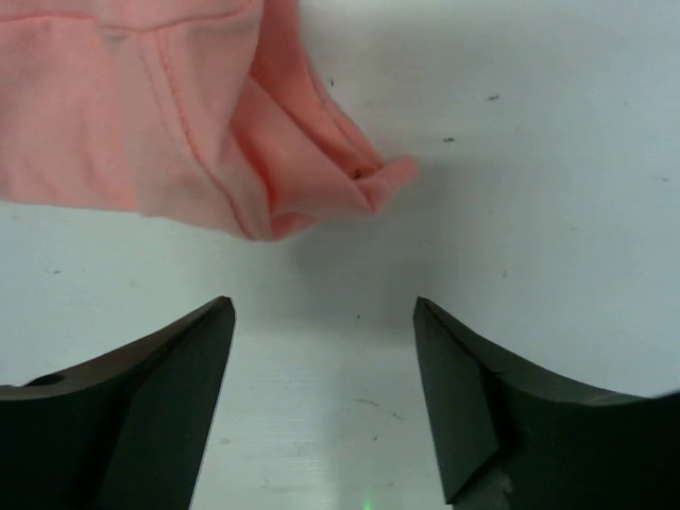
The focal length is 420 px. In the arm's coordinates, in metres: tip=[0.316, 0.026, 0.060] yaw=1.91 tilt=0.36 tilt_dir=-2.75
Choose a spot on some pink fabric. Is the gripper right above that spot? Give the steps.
Pink fabric: pixel (277, 158)
Going straight down, the gripper lands at: (329, 242)
Error right in the picture ≈ -0.015 m
Error up in the picture ≈ 0.050 m
Picture right, in the arm's axes = (cos(yaw), sin(yaw)) = (cos(1.91), sin(1.91)) = (-0.333, 0.943)
Picture up, in the arm's axes = (-sin(yaw), cos(yaw)) = (-0.943, -0.333)
Move = error right × picture right + error up × picture up = -0.015 × (-0.333, 0.943) + 0.050 × (-0.943, -0.333) = (-0.042, -0.031) m
Goal = tip + move = (0.316, 0.026) + (-0.042, -0.031) = (0.274, -0.005) m
Distance to move = √((-0.042)² + (-0.031)²) = 0.052 m
Lined up (within 0.02 m)? 0.052 ≥ 0.02, so no
